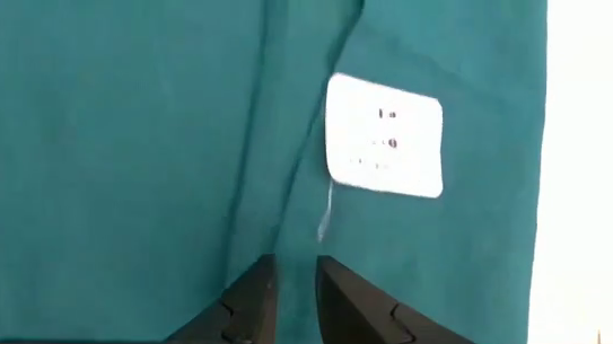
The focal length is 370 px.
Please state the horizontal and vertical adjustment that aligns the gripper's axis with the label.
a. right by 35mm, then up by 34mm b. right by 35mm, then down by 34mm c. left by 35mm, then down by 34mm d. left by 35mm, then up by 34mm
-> a
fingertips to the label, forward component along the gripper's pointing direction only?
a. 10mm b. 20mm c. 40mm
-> c
